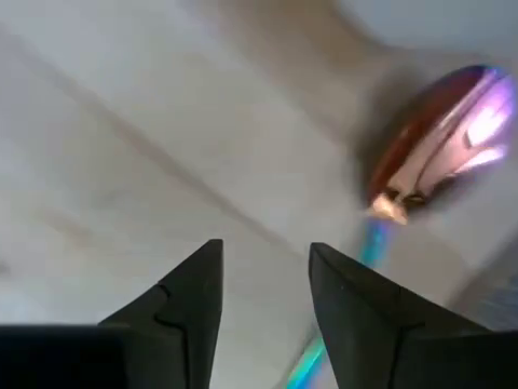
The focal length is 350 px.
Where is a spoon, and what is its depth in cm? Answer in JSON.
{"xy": [440, 134], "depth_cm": 13.7}
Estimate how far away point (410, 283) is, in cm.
16.0
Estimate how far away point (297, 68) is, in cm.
12.5
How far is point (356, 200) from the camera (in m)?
0.144
